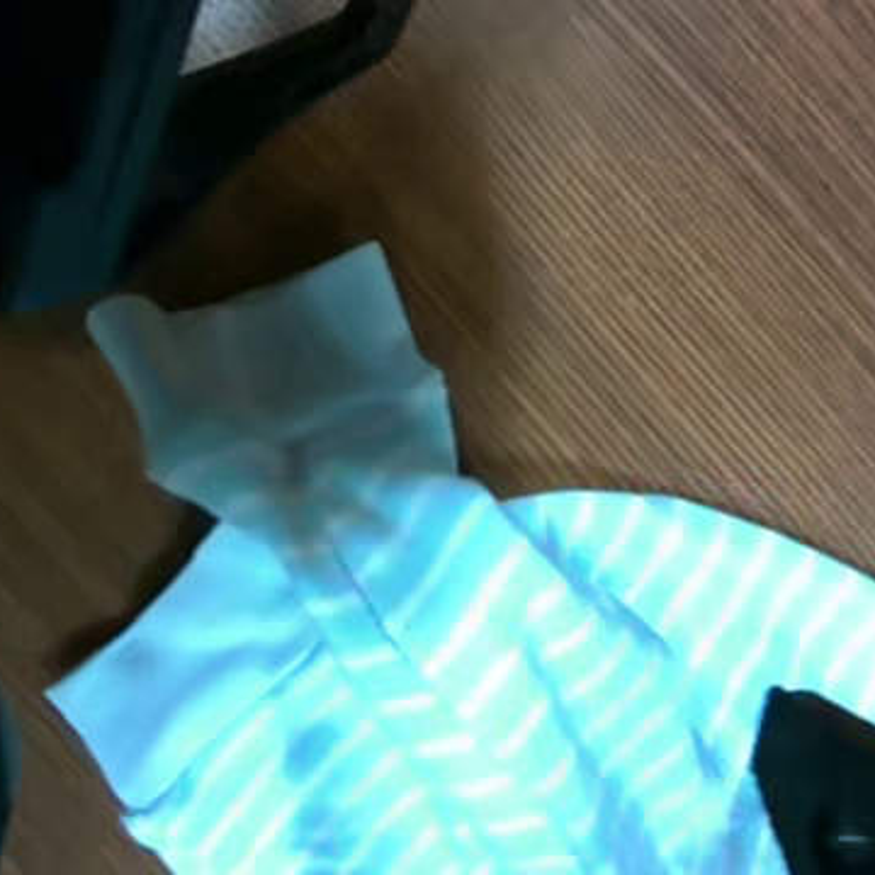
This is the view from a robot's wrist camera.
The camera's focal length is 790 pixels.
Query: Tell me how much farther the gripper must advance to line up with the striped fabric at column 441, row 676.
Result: Approx. 5 centimeters
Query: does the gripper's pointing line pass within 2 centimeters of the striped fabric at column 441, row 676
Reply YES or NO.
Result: NO
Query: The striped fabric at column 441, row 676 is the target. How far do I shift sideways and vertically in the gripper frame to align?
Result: Right: 1 centimeter / down: 4 centimeters
